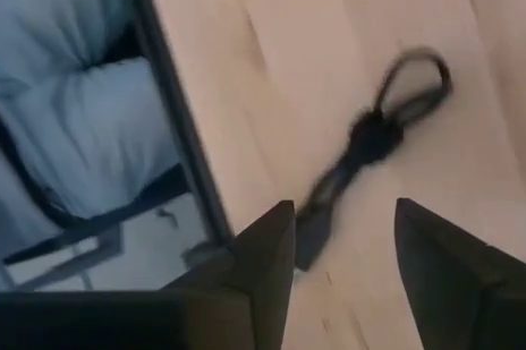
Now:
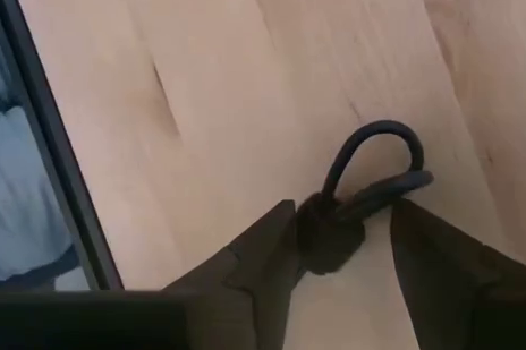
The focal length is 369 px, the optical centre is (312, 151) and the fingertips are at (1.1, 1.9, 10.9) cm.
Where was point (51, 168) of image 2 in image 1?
[167, 102]
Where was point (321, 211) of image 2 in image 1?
[376, 119]
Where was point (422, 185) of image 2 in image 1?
[448, 99]
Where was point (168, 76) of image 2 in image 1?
[260, 25]
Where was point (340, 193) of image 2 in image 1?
[389, 108]
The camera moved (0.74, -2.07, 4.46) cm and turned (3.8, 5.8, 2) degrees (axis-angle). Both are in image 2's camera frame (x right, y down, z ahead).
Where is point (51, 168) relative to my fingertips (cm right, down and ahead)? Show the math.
Match in image 1: (167, 102)
Lens distortion: small
With the camera's turn undone = (167, 102) rotated by (-3.8, -5.8, -2) degrees = (122, 131)
Disparity in x = 122 − 51 = 71 px
Pixels from centre = 122 − 312 = -190 px
Depth = (focal length × move right − pixels from centre × move ahead) ÷ disparity = (369 × 0.74 − (-190) × 4.46) ÷ 71 = (273.06 − (-847.4)) ÷ 71 = 1120.46 ÷ 71 = 15.8 cm
Right of the camera = (x − centre x) × depth ÷ focal length = (51 − 312) × 15.8 ÷ 369 = -11.2 cm
Down from the camera = (y − centre y) × depth ÷ focal length = (168 − 151) × 15.8 ÷ 369 = 0.7 cm
From the fingertips = (right, down, depth) − fingertips = (-11.2, 0.7, 15.8) − (1.1, 1.9, 10.9) = (-12.3, -1.2, 4.9) cm
If I closed now, would that point be between the fingertips? no
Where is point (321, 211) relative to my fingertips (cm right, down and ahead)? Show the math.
Match in image 1: (376, 119)
Lens distortion: small
With the camera's turn undone = (376, 119) rotated by (-3.8, -5.8, -2) degrees = (337, 142)
Disparity in y = 142 − 211 = -69 px
Pixels from centre = 142 − 151 = -9 px
Depth = (focal length × move down − pixels from centre × move ahead) ÷ disparity = (369 × (-2.07) − (-9) × 4.46) ÷ (-69) = (-763.83 − (-40.14)) ÷ (-69) = -723.69 ÷ (-69) = 10.5 cm
Right of the camera = (x − centre x) × depth ÷ focal length = (321 − 312) × 10.5 ÷ 369 = 0.3 cm
Down from the camera = (y − centre y) × depth ÷ focal length = (211 − 151) × 10.5 ÷ 369 = 1.7 cm
From the fingertips = (right, down, depth) − fingertips = (0.3, 1.7, 10.5) − (1.1, 1.9, 10.9) = (-0.8, -0.2, -0.4) cm
If I closed now, would that point be between the fingertips? yes
